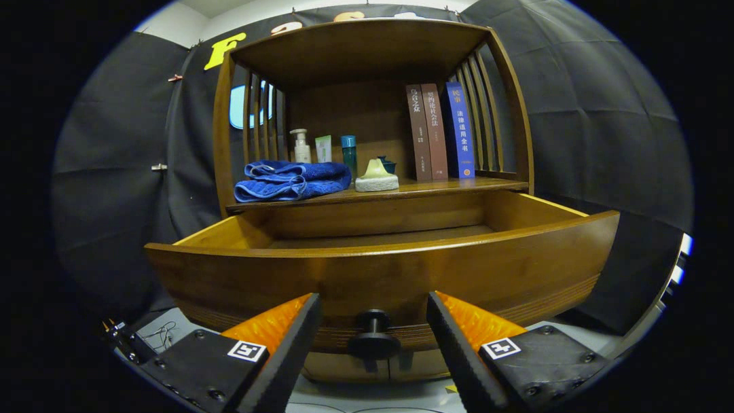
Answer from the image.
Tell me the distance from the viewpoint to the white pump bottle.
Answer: 56.4cm.
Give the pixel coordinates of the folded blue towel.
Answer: [291, 180]
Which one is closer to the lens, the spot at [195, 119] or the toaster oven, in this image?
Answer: Toaster oven not visible.
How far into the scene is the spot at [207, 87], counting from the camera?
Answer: 85.2cm.
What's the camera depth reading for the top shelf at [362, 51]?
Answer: 39.3cm.
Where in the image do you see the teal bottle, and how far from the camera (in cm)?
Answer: [348, 151], 55.8cm
